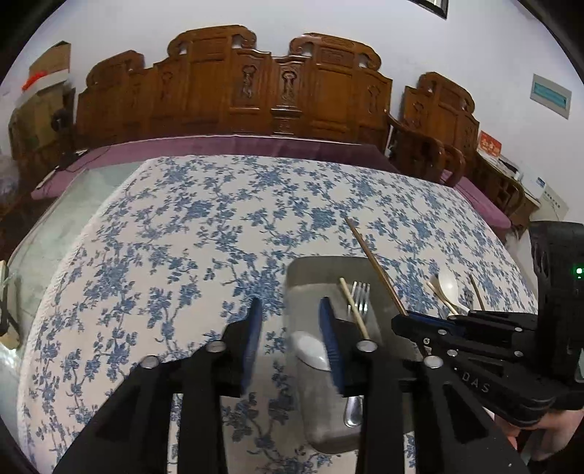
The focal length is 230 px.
Prompt: What's the depth of pixel (470, 183) in this frame? No need to be exact. Don't use digits.
Response: One hundred eleven centimetres

Prompt: Find the depth of pixel (362, 107). No need to be exact. Don't use digits.
Response: One hundred four centimetres

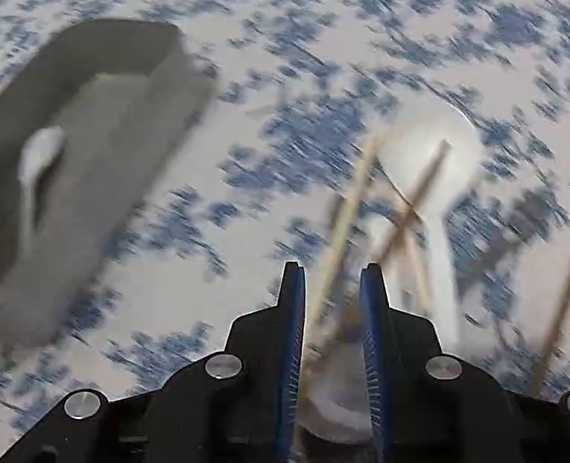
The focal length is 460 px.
Prompt: What's the depth of pixel (315, 185) in this frame? No need to be exact. Don't use digits.
Response: Twenty-five centimetres

Prompt: Find the depth of pixel (546, 61). No need to be exact. Don't use digits.
Response: Twenty-eight centimetres

